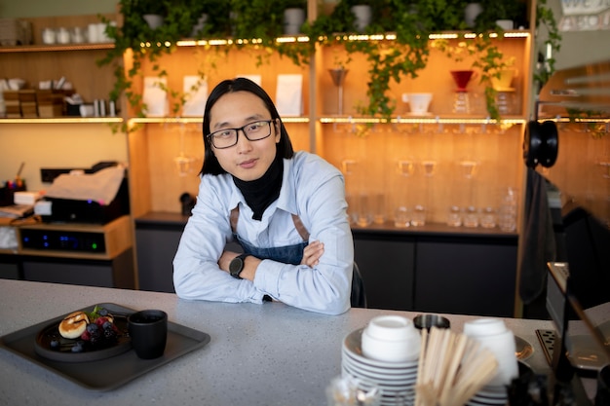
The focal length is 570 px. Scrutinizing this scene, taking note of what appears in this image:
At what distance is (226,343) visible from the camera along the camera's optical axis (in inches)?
58.4

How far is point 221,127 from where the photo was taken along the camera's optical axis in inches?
76.7

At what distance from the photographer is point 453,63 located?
3762 millimetres

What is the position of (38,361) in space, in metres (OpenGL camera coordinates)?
(-0.65, -0.38, -1.37)

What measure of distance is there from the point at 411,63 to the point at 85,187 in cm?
233

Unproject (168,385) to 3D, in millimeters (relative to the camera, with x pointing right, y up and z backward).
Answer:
(-307, -409, -1269)

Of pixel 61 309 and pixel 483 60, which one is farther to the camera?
pixel 483 60

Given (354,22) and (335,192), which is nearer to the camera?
(335,192)

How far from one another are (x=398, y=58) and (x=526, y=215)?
4.15 feet

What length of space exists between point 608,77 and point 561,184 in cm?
46

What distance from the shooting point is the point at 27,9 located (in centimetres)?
434

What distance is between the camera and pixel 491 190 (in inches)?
152

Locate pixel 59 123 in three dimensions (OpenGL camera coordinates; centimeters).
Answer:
(-193, 63, -445)

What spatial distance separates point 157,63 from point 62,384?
3243 millimetres

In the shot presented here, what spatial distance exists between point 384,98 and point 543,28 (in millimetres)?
1167

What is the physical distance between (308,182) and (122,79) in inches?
92.1

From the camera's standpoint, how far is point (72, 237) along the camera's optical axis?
12.8ft

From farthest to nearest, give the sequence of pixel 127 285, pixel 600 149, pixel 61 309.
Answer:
pixel 127 285 > pixel 61 309 > pixel 600 149

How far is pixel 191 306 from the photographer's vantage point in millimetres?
1791

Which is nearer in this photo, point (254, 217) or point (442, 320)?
point (442, 320)

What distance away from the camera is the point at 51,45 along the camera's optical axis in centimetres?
405

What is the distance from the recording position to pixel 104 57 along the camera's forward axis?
4.11 m

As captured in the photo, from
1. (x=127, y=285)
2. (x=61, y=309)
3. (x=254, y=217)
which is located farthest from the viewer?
(x=127, y=285)
